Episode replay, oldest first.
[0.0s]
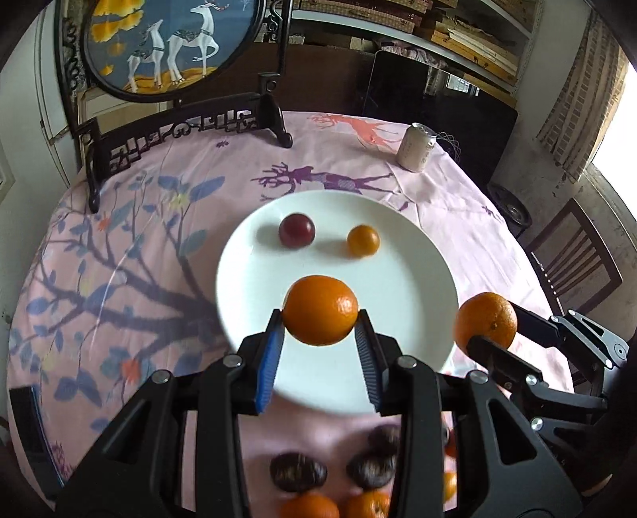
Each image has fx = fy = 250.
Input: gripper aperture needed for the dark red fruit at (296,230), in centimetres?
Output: About 4.0 cm
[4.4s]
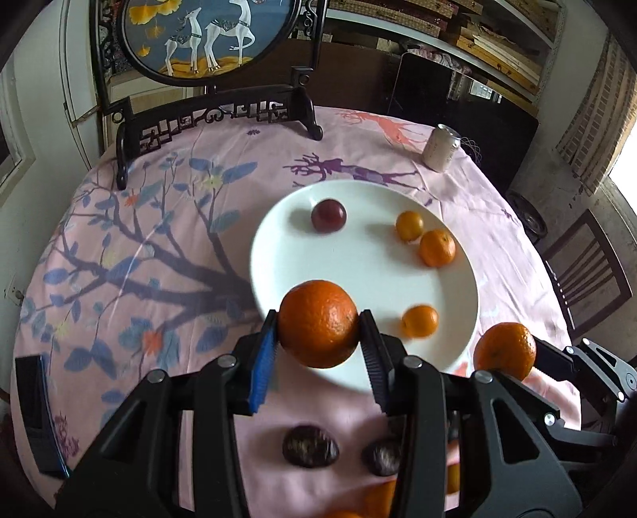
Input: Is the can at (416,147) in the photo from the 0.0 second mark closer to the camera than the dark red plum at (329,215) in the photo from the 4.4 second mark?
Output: No
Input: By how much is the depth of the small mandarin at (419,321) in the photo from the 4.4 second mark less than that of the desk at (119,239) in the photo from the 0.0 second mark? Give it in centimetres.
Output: 4.6 cm
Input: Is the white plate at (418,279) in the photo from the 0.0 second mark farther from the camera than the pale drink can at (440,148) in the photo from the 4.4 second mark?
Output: No
